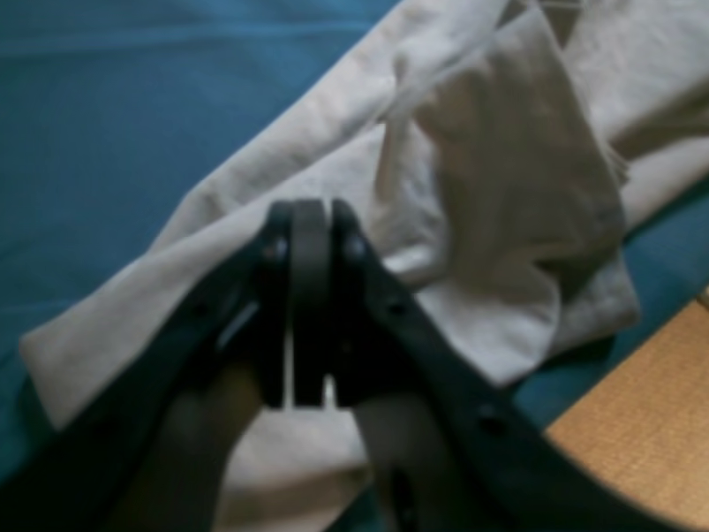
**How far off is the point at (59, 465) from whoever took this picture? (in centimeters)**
Roughly 5.3 cm.

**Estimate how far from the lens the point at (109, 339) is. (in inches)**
That's 7.7 in.

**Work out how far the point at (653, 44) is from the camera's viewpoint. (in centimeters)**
Approximately 23.0 cm.

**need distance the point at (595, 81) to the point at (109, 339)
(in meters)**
Around 0.242 m.

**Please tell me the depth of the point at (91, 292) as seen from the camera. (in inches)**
The camera is 8.2 in from the point at (91, 292).

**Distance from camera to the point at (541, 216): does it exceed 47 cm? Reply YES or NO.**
NO.

